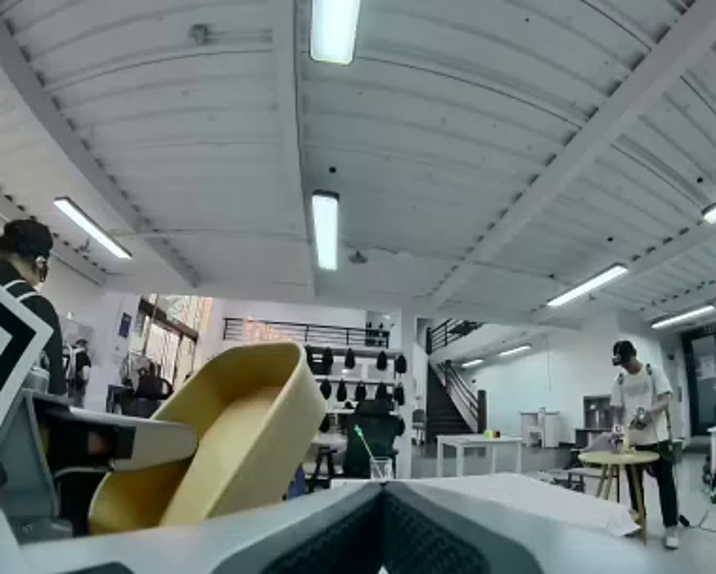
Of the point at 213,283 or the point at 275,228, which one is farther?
the point at 213,283

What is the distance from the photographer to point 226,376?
0.722 ft

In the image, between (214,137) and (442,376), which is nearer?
(214,137)

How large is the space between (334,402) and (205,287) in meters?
2.860

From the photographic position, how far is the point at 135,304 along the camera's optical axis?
5485 millimetres

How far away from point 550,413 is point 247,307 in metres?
8.217

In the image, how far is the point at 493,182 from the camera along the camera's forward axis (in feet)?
7.629

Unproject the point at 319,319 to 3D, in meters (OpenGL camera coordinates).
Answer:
(-1.106, -0.898, -8.063)

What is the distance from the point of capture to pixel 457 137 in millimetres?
1978

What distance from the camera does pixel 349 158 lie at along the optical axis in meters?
2.291

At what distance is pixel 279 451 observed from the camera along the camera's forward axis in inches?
5.74

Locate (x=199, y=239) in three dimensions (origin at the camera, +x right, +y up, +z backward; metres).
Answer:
(-1.999, 0.645, -3.475)

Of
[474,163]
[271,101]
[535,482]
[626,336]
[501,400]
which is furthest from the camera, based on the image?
[501,400]

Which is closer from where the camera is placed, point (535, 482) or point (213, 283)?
point (535, 482)

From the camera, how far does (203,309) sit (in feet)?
26.381

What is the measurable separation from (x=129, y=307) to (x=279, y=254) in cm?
418.1

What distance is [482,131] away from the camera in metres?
1.894

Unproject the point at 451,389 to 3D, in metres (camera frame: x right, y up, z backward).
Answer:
(2.263, -2.433, -6.340)

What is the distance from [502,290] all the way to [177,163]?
178.02 inches

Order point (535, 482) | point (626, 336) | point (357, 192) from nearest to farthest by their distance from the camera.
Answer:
point (535, 482), point (357, 192), point (626, 336)

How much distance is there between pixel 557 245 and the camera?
9.707ft

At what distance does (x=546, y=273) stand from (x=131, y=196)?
516.8cm

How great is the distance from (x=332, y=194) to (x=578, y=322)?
5438 millimetres
